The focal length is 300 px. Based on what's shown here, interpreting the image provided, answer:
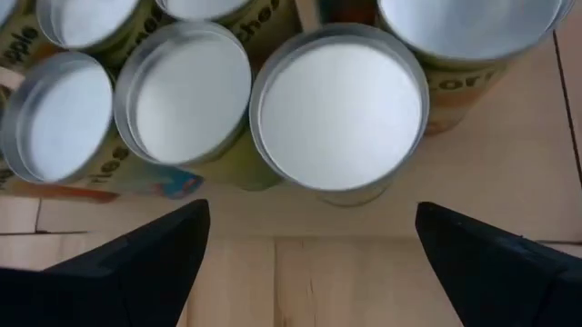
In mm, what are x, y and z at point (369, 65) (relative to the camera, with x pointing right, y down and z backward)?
(30, -39, -114)

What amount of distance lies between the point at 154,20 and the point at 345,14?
9.9cm

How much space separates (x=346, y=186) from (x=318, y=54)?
0.181ft

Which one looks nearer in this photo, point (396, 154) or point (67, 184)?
point (396, 154)

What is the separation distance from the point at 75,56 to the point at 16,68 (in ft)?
0.24

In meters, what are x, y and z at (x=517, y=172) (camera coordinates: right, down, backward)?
(0.144, 0.004, -0.187)

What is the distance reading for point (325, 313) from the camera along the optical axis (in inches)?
8.89

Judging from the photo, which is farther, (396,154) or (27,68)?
(27,68)

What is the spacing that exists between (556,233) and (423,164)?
84mm

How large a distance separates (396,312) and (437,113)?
0.488 ft

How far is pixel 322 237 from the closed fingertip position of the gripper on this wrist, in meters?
0.10

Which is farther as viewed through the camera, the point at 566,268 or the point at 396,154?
the point at 396,154

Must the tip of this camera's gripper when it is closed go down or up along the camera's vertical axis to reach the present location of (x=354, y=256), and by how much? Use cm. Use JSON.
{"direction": "down", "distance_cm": 5.2}

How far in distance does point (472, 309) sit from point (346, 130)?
0.224 feet

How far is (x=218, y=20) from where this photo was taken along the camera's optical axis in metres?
0.14

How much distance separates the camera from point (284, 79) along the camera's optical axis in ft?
0.40

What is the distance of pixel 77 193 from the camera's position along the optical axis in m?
0.21

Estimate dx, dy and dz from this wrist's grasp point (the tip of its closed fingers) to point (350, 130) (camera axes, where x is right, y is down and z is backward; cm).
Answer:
(1.2, -3.3, -0.1)

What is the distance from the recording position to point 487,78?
0.12 meters

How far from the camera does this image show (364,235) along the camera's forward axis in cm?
19.8

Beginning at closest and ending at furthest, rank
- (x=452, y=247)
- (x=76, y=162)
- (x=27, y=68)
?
1. (x=452, y=247)
2. (x=76, y=162)
3. (x=27, y=68)

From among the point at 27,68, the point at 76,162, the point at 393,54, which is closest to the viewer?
the point at 393,54

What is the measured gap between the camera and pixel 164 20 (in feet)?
0.49

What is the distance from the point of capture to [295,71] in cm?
12.1

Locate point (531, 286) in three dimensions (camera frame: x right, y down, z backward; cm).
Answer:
(5.3, 2.7, -6.5)

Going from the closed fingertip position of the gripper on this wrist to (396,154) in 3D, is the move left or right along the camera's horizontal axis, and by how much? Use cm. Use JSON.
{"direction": "right", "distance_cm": 2.7}

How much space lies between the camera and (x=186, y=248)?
0.277 ft
